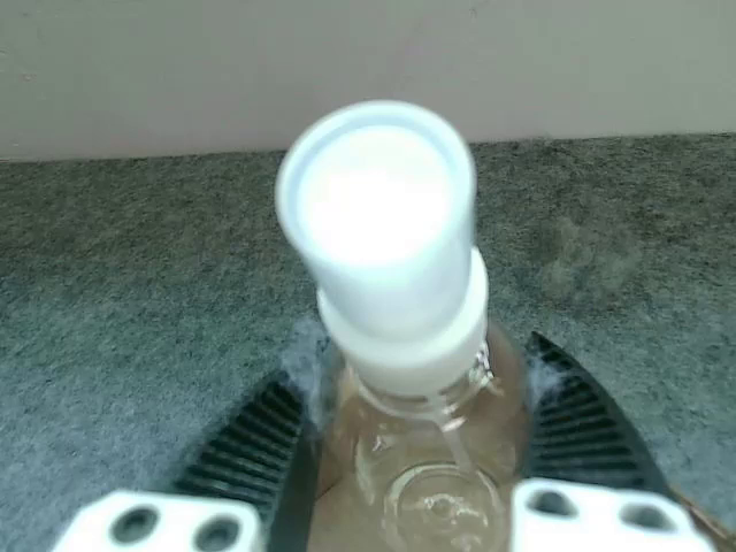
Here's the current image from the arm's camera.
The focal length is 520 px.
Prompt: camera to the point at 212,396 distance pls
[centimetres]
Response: The camera is 21.6 cm from the point at 212,396.

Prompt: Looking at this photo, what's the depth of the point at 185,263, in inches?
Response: It's 10.8 in away.

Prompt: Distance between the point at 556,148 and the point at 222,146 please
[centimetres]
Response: Approximately 18.5 cm.

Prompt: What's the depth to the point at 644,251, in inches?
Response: I'd say 9.0 in.

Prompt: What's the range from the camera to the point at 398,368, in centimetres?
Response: About 9.1 cm from the camera.

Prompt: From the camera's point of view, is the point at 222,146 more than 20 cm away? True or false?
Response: True.

